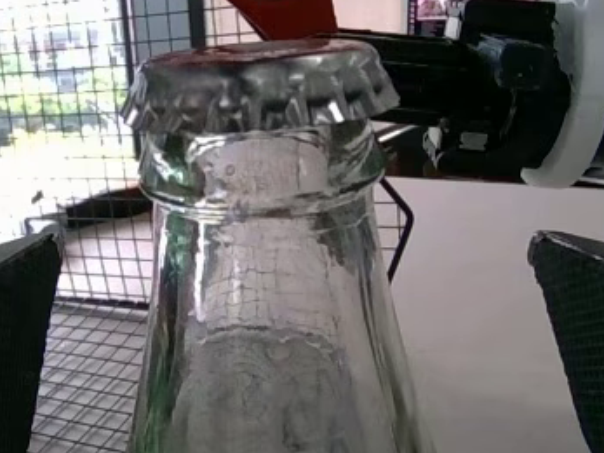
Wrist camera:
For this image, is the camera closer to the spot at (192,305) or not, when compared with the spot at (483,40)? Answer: Yep.
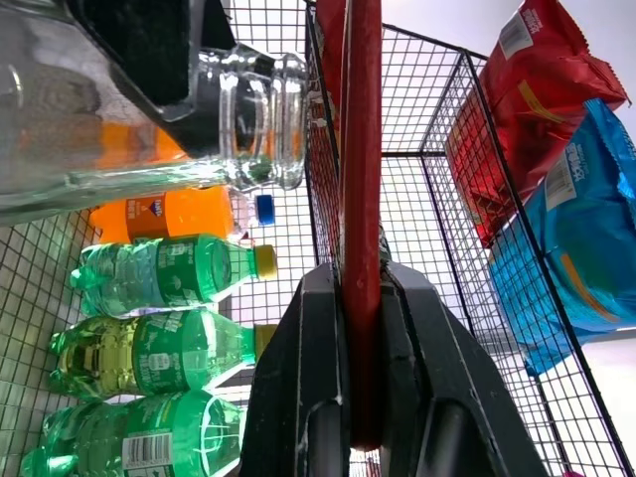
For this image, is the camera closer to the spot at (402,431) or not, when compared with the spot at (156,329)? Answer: Yep.
